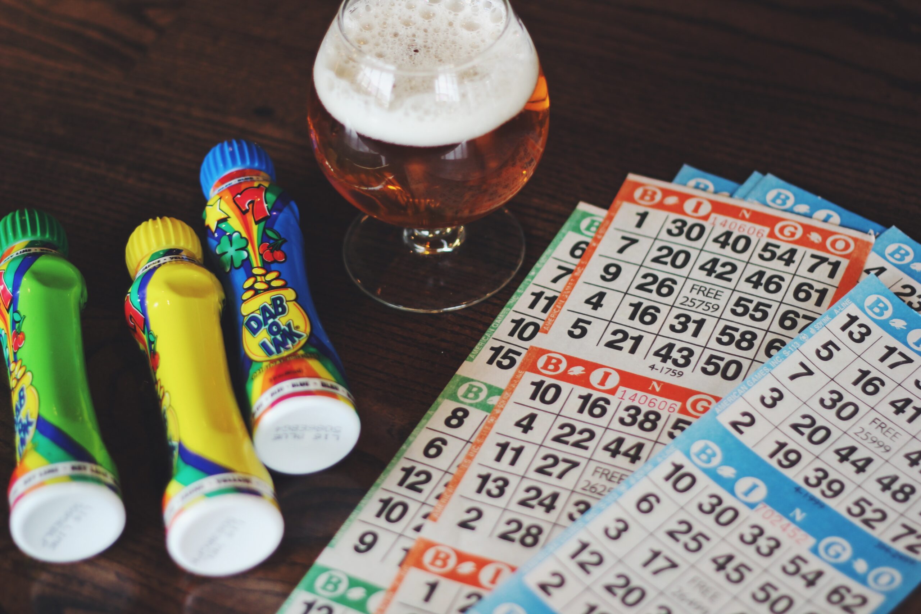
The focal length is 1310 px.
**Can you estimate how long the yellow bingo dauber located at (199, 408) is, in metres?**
About 0.122 metres, I think.

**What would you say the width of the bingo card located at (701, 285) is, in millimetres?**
84 millimetres, roughly.

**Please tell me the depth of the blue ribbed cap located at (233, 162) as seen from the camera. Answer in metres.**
The blue ribbed cap located at (233, 162) sits about 0.521 metres away.

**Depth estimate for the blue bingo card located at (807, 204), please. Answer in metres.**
Looks like 0.553 metres.

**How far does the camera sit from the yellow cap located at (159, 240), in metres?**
About 0.490 metres from the camera.

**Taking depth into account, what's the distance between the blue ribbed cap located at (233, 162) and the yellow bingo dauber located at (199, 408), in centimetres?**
That's roughly 12.1 centimetres.

